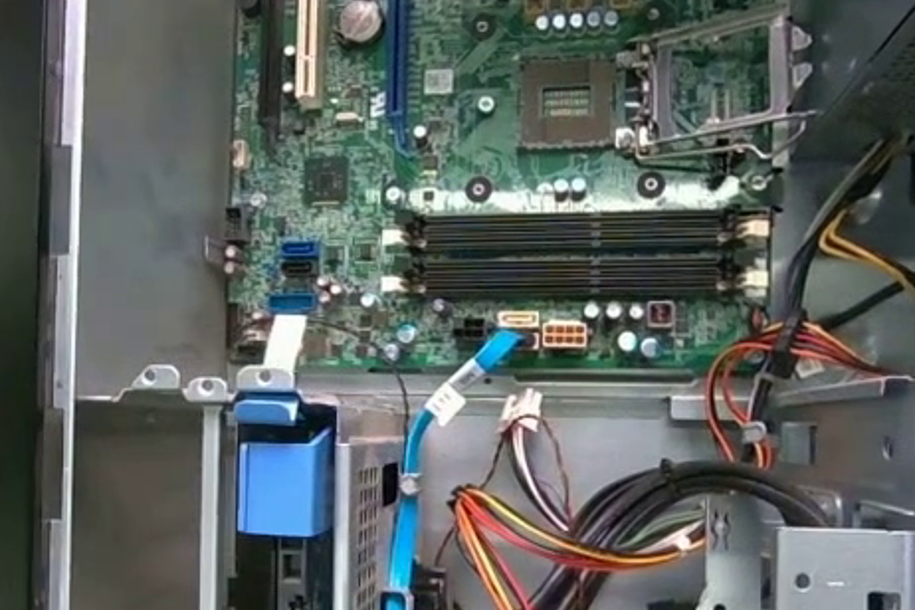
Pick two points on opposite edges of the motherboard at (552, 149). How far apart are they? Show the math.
True span ≈ 24.1 cm
Endpoints: (234, 145), (776, 152)
Span in the image = √((776 - 234)² + (152 - 145)²) = 542 px
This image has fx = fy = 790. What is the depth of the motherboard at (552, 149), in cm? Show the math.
Distance from the camera = focal length × true span / span in the image = 790 × 24.1 / 542 = 35.1 cm
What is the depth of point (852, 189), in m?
0.307
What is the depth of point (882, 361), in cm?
33.0
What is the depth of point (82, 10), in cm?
22.6
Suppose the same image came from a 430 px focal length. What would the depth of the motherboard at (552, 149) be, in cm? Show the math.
Distance from the camera = focal length × true span / span in the image = 430 × 24.1 / 542 = 19.1 cm
